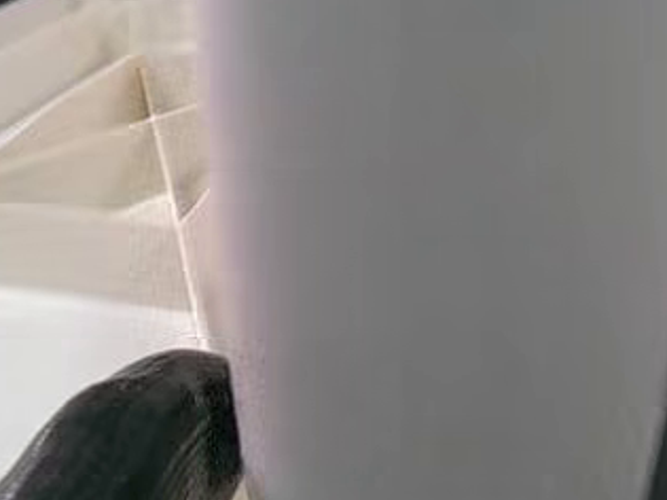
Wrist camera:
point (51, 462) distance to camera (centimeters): 6.6
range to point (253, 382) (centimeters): 6.9
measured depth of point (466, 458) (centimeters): 6.2
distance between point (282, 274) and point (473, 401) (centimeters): 1.6
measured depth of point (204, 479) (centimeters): 7.4
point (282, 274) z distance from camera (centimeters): 5.9
